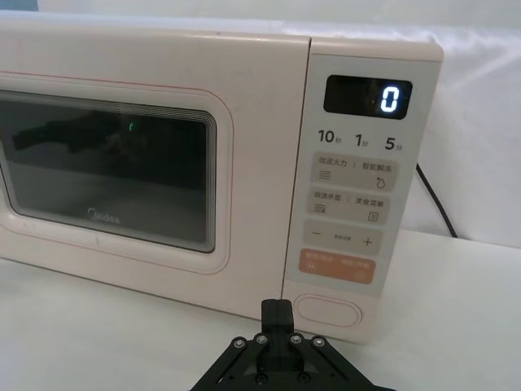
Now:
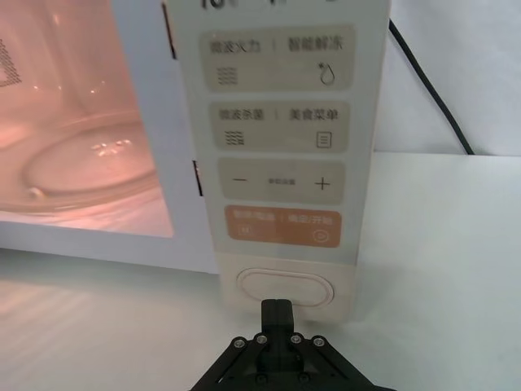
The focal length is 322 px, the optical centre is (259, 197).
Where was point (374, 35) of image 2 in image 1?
[408, 168]
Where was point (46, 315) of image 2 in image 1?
[137, 316]
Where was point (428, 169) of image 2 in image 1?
[422, 244]
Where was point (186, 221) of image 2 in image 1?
[270, 255]
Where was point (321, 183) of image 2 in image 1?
[366, 241]
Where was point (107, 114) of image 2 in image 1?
hidden
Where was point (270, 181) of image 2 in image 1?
[335, 236]
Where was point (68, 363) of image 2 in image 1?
[161, 351]
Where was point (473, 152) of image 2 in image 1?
[457, 235]
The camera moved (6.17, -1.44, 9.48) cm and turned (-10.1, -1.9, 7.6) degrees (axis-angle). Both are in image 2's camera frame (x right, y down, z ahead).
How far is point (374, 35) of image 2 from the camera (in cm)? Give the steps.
Match in image 1: (408, 168)
Lens distortion: small
Without the rotation = (408, 168) rotated by (10.1, 1.9, -7.6) degrees = (418, 87)
Disparity in y = 87 − 35 = 52 px
Pixels from centre = 87 − 197 = -110 px
Depth = (focal length × move down − pixels from centre × move ahead) ÷ disparity = (322 × (-1.44) − (-110) × 9.48) ÷ 52 = (-463.68 − (-1042.8)) ÷ 52 = 579.12 ÷ 52 = 11.1 cm
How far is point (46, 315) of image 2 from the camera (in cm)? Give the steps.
Match in image 1: (137, 316)
Lens distortion: small
Without the rotation = (137, 316) rotated by (10.1, 1.9, -7.6) degrees = (167, 267)
Disparity in x = 167 − 46 = 121 px
Pixels from centre = 167 − 259 = -92 px
Depth = (focal length × move right − pixels from centre × move ahead) ÷ disparity = (322 × 6.17 − (-92) × 9.48) ÷ 121 = (1986.74 − (-872.16)) ÷ 121 = 2858.9 ÷ 121 = 23.6 cm
